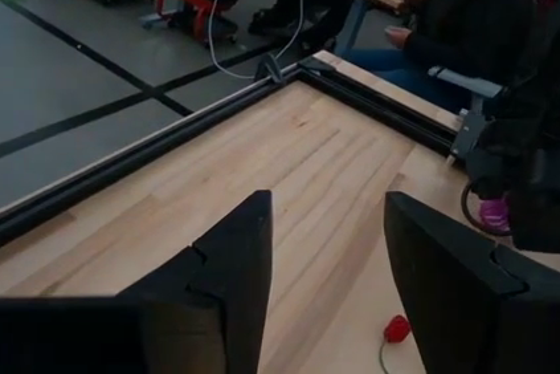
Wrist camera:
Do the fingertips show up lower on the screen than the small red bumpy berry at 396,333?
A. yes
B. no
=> B. no
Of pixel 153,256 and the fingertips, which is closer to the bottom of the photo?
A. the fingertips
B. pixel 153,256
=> B. pixel 153,256
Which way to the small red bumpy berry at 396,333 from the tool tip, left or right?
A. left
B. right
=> B. right
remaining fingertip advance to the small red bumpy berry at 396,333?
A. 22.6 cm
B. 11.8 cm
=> A. 22.6 cm
